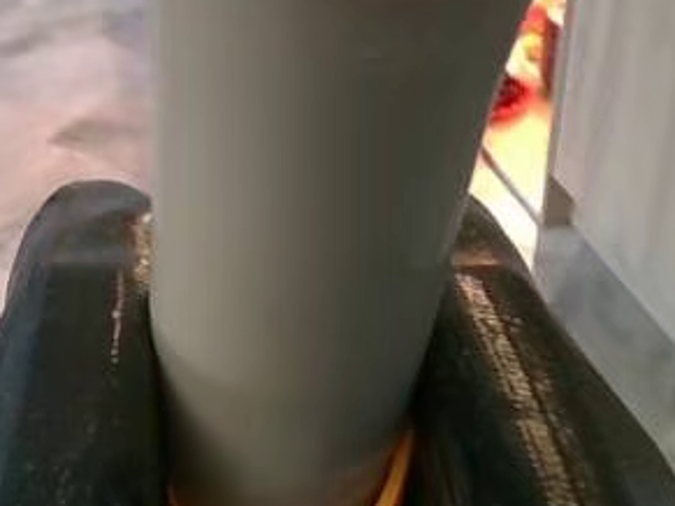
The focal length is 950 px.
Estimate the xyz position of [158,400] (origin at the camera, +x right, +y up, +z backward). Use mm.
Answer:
(-13, -10, -67)

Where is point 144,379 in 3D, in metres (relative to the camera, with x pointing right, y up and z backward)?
(-0.014, -0.009, -0.066)

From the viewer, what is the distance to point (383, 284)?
0.061m

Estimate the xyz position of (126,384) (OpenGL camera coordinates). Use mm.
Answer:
(-15, -9, -64)

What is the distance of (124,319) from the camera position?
6.7 centimetres

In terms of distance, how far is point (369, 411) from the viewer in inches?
2.67

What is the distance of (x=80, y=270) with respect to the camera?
0.070 metres

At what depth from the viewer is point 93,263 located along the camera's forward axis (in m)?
0.070

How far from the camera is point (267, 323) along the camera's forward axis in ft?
0.202

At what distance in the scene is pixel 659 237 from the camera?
1.178m

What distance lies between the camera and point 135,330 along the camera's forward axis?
67 millimetres

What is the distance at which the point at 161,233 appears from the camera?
2.44 inches
